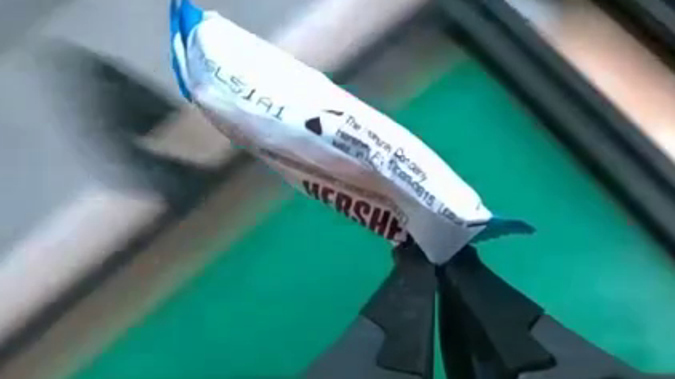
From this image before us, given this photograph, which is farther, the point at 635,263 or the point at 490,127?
the point at 490,127

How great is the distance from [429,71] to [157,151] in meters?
0.115

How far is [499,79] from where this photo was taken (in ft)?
0.666

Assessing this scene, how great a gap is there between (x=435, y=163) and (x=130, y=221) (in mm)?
166

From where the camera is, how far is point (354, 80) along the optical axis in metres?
0.217

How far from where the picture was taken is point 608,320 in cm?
17.7

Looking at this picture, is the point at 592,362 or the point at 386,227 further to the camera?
the point at 386,227

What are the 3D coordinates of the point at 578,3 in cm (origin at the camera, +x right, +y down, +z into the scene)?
(9.9, -7.6, 20.3)

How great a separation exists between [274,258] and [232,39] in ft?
0.409

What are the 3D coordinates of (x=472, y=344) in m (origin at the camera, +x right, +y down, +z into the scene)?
(0.020, 0.023, 0.076)

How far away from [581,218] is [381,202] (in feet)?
0.394

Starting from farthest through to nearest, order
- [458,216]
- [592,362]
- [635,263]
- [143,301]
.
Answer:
[143,301], [635,263], [458,216], [592,362]

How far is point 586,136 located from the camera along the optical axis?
0.590ft

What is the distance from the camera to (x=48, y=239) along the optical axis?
0.229 meters

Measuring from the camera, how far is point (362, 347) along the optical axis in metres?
0.066

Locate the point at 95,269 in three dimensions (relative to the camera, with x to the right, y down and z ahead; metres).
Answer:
(-0.099, 0.033, 0.226)

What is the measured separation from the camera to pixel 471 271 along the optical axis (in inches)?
3.58

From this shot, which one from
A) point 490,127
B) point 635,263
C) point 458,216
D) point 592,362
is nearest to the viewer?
point 592,362

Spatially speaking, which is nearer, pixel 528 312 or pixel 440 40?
pixel 528 312

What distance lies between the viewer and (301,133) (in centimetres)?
9.5

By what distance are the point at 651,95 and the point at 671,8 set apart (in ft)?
0.107

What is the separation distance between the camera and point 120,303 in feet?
0.743

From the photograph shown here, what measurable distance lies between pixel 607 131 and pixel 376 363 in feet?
0.506
